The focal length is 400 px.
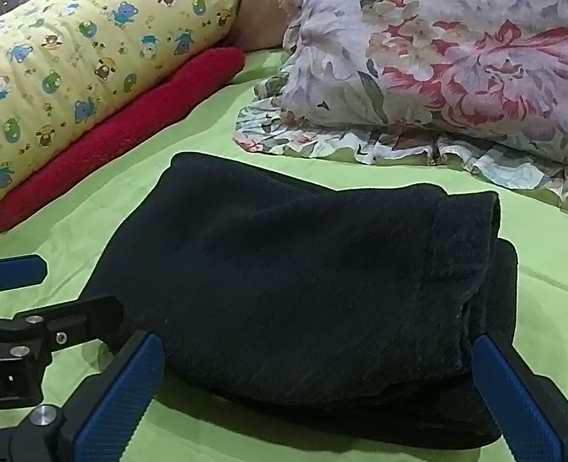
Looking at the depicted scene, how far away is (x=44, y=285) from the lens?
331mm

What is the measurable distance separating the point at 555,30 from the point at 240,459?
377 millimetres

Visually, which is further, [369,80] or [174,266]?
[369,80]

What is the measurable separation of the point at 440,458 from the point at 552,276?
0.461ft

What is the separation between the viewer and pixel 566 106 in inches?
9.44

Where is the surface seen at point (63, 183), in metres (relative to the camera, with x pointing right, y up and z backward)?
(-0.287, 0.059, -0.454)

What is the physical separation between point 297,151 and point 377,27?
14.7 centimetres

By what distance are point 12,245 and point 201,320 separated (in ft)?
1.16

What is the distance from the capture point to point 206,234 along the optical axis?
0.24 metres

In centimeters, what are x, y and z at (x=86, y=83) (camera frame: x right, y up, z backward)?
(-25.6, 18.4, -43.3)

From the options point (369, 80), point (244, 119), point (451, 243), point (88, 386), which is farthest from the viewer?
point (244, 119)

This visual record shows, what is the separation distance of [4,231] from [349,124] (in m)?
0.46

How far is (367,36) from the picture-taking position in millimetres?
343

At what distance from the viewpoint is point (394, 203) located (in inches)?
7.50

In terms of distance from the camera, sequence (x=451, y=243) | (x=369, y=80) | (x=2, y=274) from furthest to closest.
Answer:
(x=369, y=80)
(x=2, y=274)
(x=451, y=243)

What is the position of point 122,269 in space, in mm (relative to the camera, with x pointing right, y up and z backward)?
(-102, -25, -235)

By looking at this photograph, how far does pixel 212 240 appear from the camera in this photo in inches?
9.42

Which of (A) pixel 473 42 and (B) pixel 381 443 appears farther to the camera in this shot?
(A) pixel 473 42

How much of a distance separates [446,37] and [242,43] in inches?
15.12

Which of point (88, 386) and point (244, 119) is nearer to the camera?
point (88, 386)

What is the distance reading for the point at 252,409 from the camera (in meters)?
0.21

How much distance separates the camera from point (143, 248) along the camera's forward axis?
243 mm

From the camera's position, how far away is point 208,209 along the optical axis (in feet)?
0.83
